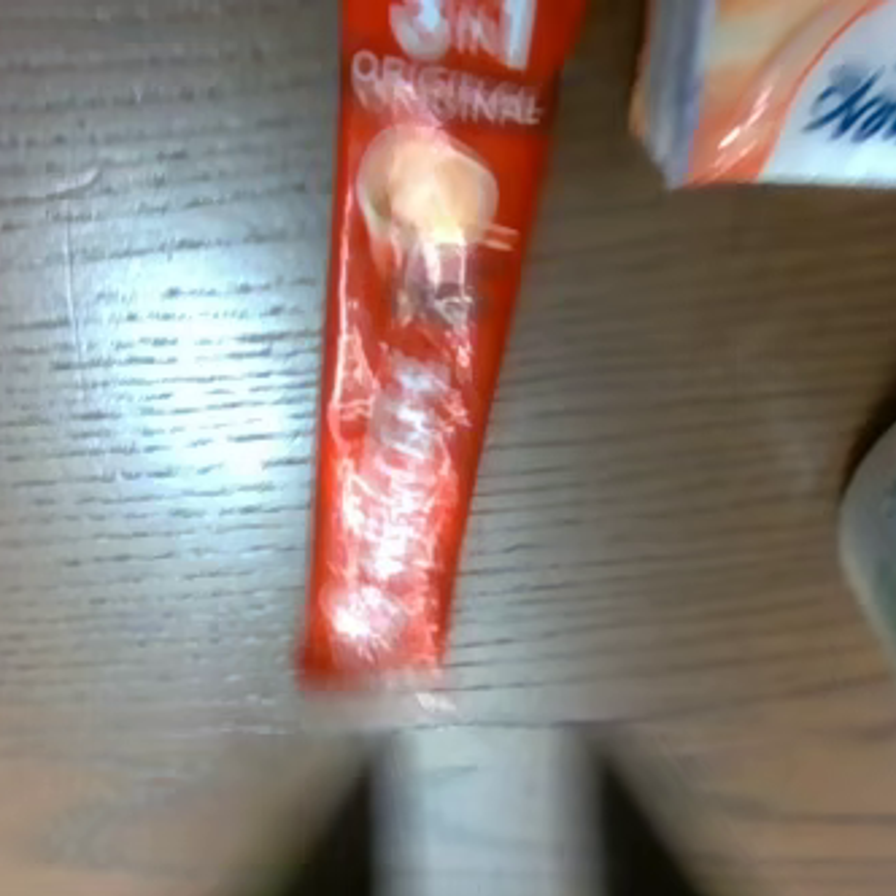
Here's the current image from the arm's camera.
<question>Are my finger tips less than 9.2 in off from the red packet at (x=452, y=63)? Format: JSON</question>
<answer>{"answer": true}</answer>
